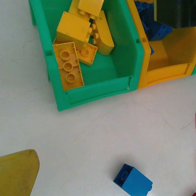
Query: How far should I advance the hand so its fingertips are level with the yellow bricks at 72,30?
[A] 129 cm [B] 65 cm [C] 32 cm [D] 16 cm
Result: [D]
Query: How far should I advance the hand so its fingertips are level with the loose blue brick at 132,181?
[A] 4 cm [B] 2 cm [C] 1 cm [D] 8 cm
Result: [D]
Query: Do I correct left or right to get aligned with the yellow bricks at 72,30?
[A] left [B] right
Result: [A]
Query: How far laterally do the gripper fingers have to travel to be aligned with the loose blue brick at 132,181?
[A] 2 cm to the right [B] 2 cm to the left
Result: [A]
